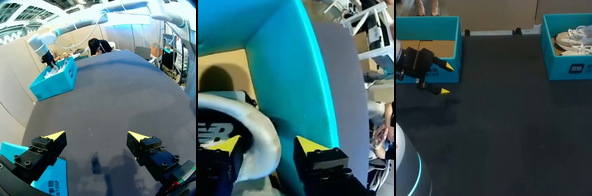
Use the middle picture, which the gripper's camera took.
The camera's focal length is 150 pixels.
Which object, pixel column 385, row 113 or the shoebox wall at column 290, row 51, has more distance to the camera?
pixel column 385, row 113
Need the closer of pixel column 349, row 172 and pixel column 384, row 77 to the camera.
pixel column 349, row 172
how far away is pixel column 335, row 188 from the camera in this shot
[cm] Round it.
6 centimetres
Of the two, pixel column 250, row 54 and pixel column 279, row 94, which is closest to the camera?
pixel column 279, row 94
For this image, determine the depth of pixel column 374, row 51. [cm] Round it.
87 centimetres
